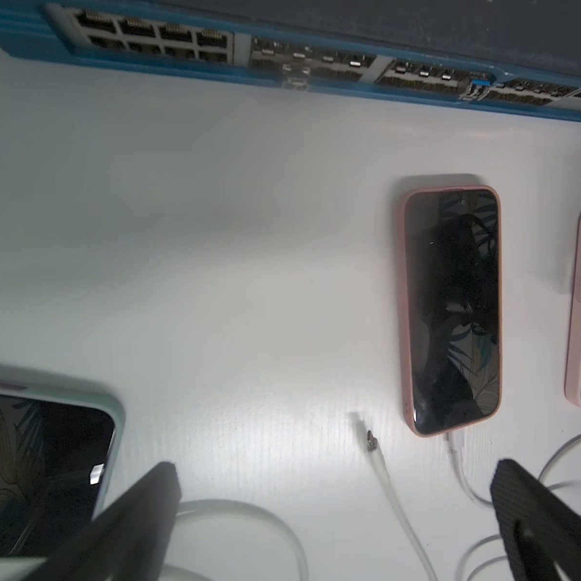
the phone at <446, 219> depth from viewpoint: 0.201 meters
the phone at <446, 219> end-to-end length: 0.146 meters
